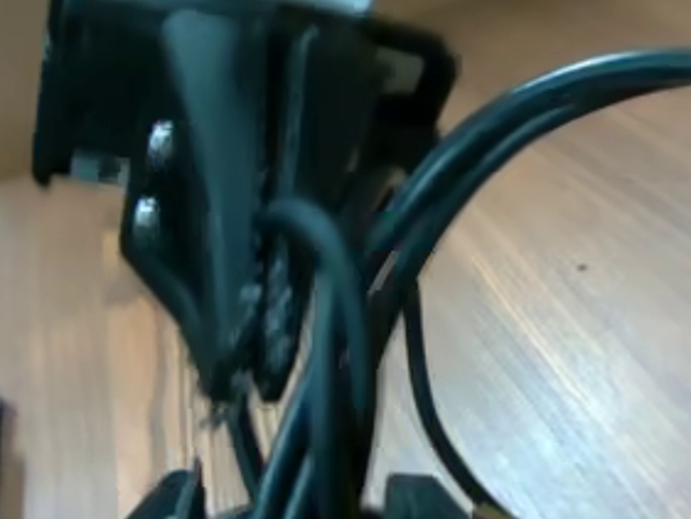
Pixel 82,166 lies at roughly 20.4 cm from the camera.
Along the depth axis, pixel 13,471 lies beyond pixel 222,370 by 39.7 cm.
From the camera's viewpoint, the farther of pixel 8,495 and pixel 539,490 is pixel 8,495.
